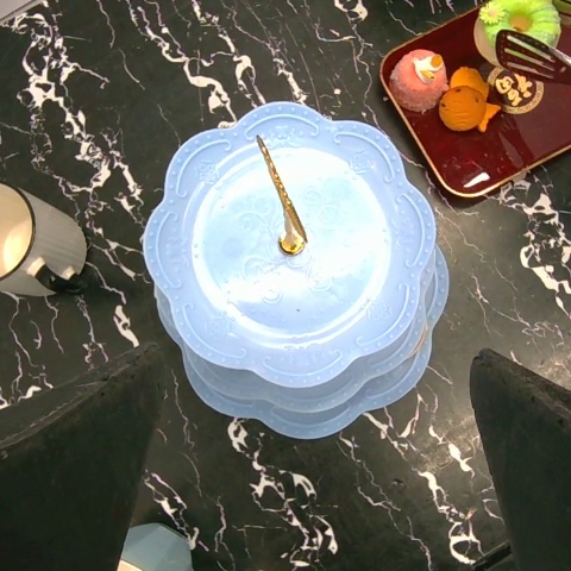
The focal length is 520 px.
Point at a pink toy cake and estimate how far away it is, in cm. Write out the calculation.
Location: (419, 77)
Edges: (397, 65), (440, 95)
Apparent size = √((440 − 397)² + (95 − 65)²) = 52 px
Actual size ≈ 4.9 cm
Depth = focal length × actual size ÷ apparent size = 520 × 4.9 ÷ 52 = 49.0 cm
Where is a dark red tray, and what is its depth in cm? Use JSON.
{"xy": [478, 159], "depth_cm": 49.9}
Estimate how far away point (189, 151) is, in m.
0.282
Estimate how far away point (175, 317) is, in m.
0.269
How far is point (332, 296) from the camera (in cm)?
27.5
